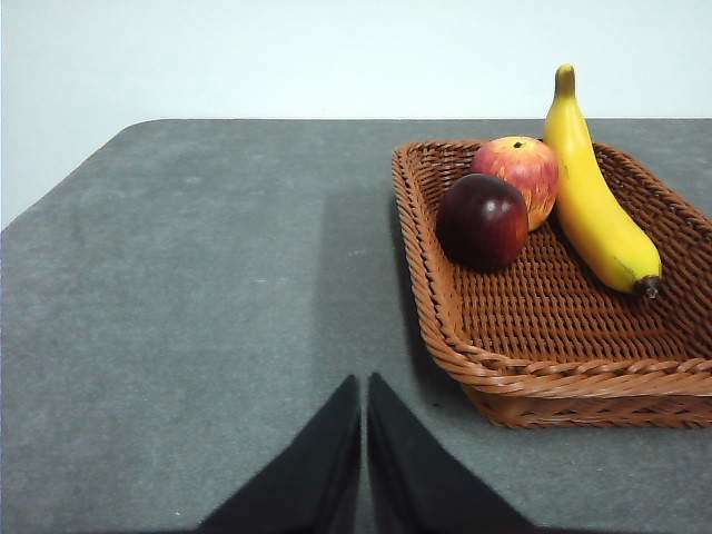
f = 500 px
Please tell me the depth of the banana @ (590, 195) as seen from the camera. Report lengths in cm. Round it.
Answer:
Looks like 37 cm.
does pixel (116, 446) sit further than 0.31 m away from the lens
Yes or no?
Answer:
No.
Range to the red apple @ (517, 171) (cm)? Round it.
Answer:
Estimated at 37 cm.
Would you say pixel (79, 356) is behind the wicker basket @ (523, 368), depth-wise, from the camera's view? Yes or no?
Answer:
Yes.
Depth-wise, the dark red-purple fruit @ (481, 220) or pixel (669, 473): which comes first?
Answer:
Pixel (669, 473) is in front.
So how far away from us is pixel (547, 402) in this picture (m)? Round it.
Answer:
Its depth is about 0.23 m.
